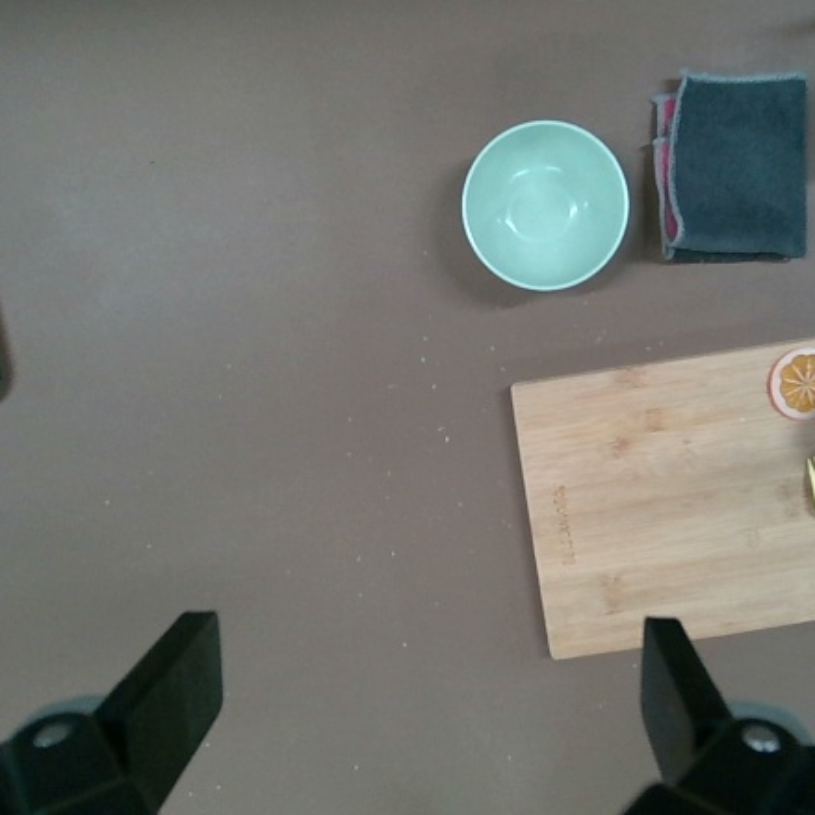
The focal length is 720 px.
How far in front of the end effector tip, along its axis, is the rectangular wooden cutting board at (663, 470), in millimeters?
~414 millimeters
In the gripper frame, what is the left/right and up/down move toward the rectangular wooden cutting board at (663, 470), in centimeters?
16.0 centimeters right, 6.9 centimeters down
